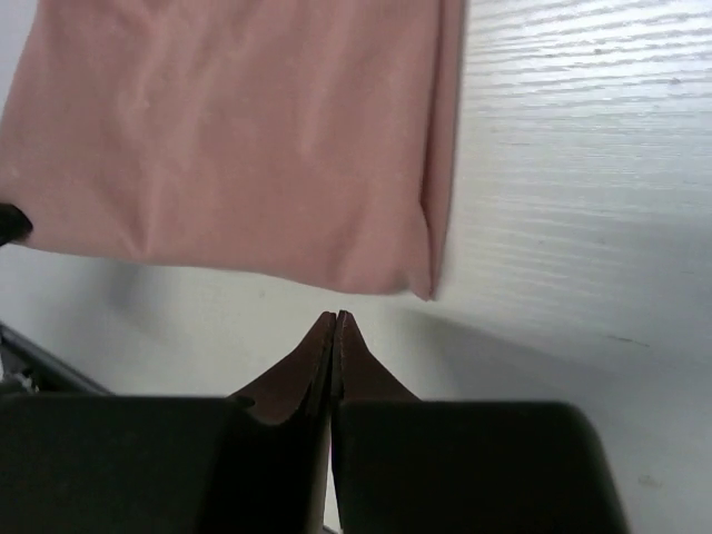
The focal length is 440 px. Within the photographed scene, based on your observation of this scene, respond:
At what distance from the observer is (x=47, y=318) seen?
438 millimetres

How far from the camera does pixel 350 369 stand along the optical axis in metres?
0.09

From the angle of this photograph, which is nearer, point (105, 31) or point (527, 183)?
point (527, 183)

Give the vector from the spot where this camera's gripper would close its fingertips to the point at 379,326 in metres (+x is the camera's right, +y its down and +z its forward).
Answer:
(0.017, 0.008, 0.052)

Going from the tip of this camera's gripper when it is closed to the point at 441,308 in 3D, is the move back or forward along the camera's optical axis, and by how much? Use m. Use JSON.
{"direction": "forward", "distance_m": 0.033}

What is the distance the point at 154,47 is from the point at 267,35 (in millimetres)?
76

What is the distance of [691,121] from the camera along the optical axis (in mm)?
124

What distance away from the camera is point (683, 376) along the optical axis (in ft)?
0.45

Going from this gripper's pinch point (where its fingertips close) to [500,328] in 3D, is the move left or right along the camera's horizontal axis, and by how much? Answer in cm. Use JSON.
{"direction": "right", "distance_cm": 6.2}

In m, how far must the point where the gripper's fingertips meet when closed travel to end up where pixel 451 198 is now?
0.07

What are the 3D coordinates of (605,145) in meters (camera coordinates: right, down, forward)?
(0.079, -0.041, 0.138)

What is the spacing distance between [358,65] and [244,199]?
8.0 centimetres

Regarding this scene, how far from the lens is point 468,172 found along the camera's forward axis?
0.539 feet

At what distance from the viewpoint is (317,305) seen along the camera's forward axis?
221 mm

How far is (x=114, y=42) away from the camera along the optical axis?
0.23m

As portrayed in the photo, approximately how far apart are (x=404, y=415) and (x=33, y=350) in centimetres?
55.9

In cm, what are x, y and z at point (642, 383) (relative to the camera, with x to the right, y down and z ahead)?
(9.6, 3.7, 14.5)

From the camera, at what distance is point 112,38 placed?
0.761ft

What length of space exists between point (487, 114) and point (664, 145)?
56 mm

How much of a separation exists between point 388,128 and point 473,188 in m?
0.04

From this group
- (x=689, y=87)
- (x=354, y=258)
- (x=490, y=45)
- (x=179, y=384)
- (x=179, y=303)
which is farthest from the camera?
(x=179, y=384)

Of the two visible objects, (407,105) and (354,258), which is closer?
(407,105)

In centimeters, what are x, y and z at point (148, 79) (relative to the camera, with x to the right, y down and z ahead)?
(-11.0, -10.2, 22.7)

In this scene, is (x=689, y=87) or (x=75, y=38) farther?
(x=75, y=38)

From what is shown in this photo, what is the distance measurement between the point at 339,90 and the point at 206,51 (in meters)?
0.08

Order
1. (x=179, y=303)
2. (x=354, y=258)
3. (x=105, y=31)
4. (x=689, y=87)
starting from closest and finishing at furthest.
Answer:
(x=689, y=87)
(x=354, y=258)
(x=105, y=31)
(x=179, y=303)

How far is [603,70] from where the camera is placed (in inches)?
5.26
